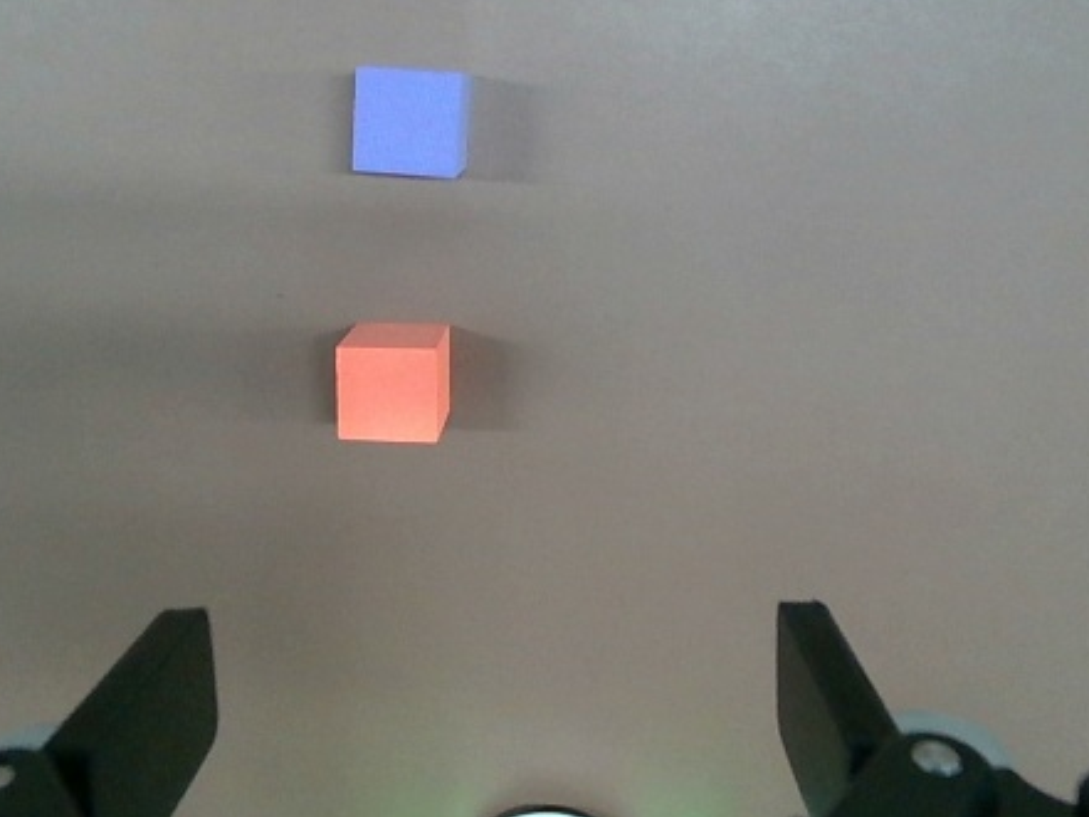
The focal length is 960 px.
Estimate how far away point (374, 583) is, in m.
0.68
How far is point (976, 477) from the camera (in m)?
0.65
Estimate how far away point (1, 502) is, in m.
0.68
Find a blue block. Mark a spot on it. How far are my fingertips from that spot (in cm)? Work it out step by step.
Where the fingertips would meet: pixel (496, 620), depth: about 16.4 cm
Blue block: pixel (413, 114), depth: about 54.8 cm
Ahead = object depth - fingertip depth = 54.8 - 16.4 = 38.4 cm
Right of the fingertips: about -7.3 cm
Down from the fingertips: about -15.0 cm
Total distance = sqrt(ahead^2 + right^2 + down^2) = sqrt(38.4^2 + (-7.3)^2 + (-15.0)^2) = 41.9 cm
